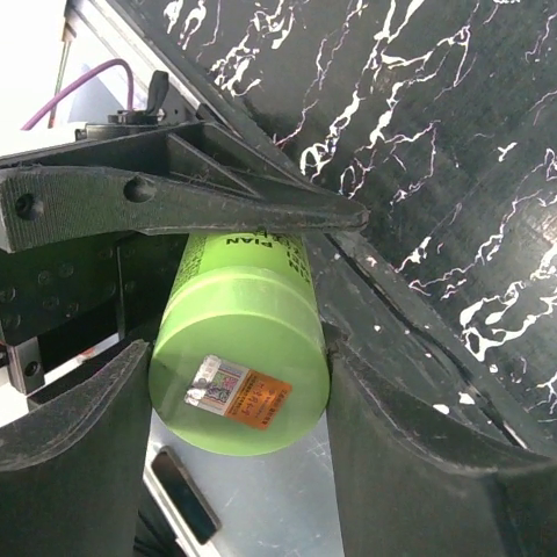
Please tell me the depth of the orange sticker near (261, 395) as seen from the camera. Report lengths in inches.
about 5.3 in

